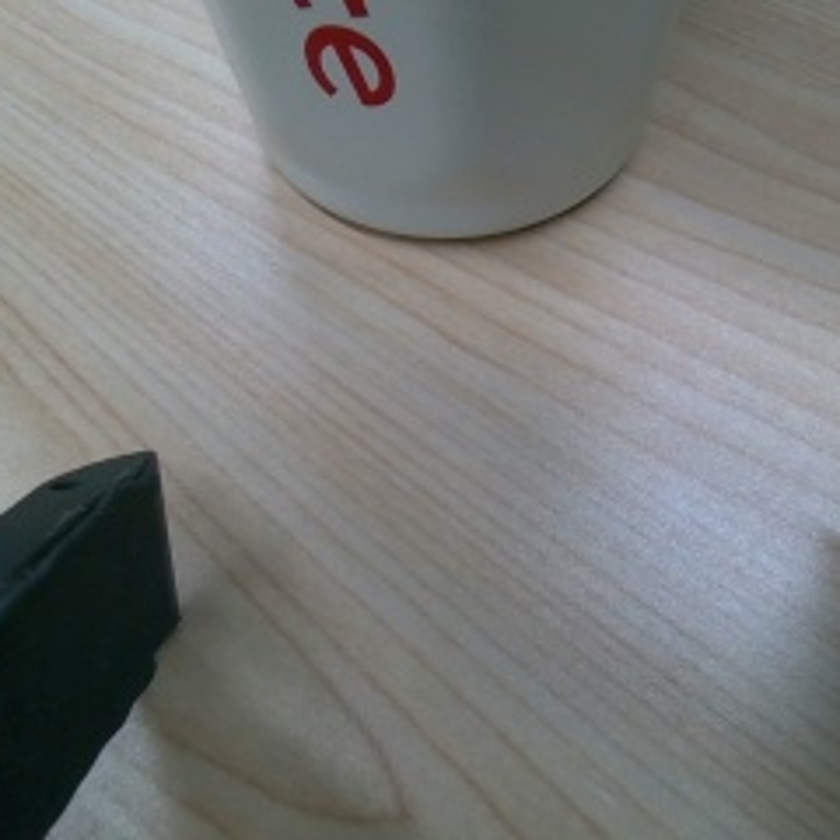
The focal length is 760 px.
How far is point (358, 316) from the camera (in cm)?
11.3
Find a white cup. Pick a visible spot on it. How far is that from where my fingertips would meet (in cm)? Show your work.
Where the fingertips would meet: pixel (528, 463), depth ≈ 11.2 cm
White cup: pixel (446, 110), depth ≈ 9.4 cm
Ahead = object depth − fingertip depth = 9.4 − 11.2 = -1.8 cm
Right of the fingertips ≈ -1.1 cm
Down from the fingertips ≈ -4.5 cm
Straight-line distance = √(ahead² + right² + down²) = √((-1.8)² + (-1.1)² + (-4.5)²) = 5.0 cm
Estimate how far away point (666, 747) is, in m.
0.086
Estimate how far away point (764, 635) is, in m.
0.092
